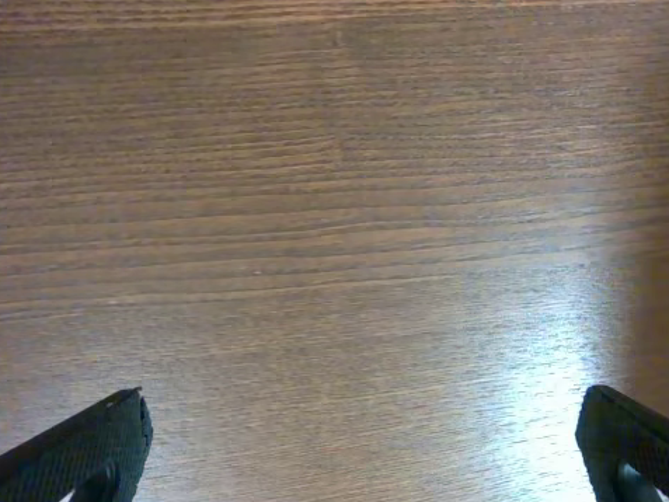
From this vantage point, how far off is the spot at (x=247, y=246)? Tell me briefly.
Maybe 7.4 inches.

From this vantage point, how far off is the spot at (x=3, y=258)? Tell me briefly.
Maybe 7.2 inches.

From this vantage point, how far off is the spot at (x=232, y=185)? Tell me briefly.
Maybe 7.1 inches.

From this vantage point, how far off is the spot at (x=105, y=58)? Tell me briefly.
Maybe 6.6 inches.

